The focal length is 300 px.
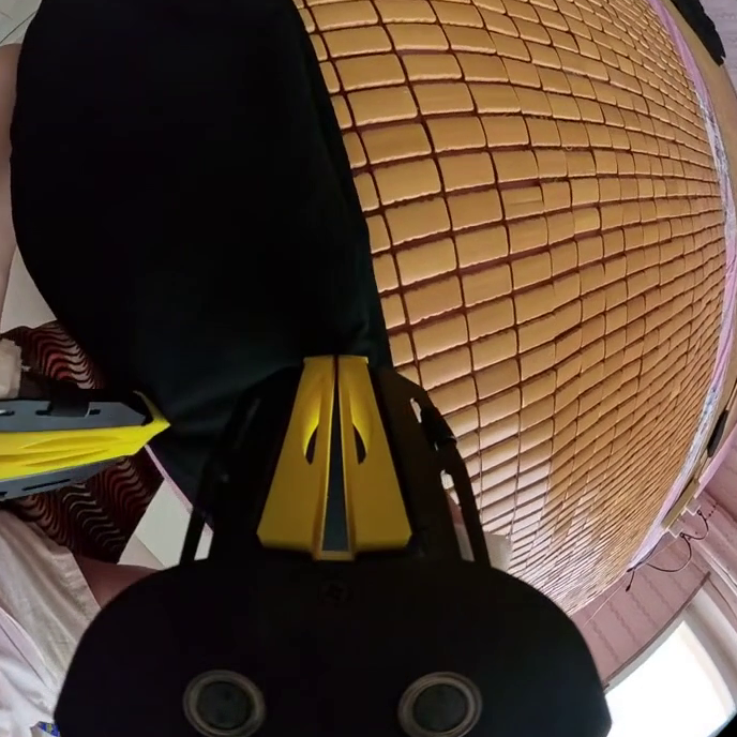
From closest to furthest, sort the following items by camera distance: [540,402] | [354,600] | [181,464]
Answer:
[354,600], [181,464], [540,402]

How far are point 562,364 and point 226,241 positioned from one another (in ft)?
0.89

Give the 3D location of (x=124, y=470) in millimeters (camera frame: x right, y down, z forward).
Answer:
(-365, 161, 345)

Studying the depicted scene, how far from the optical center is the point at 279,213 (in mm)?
140

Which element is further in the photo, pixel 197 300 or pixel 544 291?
pixel 544 291

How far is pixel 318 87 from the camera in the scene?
0.12 m

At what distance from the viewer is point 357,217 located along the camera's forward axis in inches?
5.99

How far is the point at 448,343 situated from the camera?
0.20m

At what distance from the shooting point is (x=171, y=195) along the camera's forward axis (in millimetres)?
122

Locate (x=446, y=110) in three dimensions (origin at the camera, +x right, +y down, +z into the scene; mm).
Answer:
(53, -157, 142)

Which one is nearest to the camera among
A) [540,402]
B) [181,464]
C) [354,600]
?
[354,600]

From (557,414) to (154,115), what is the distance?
37.6 centimetres

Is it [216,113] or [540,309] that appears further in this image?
[540,309]

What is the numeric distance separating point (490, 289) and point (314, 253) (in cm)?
11.9

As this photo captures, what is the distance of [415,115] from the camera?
140 mm

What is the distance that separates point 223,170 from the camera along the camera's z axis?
124 millimetres

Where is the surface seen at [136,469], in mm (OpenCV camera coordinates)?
(-364, 166, 371)

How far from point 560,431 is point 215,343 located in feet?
1.01

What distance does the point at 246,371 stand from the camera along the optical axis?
0.17 metres

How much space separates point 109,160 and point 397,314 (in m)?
0.20

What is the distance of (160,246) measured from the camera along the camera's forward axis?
0.428ft

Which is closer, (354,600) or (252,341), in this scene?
(354,600)

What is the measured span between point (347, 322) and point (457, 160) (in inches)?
4.87
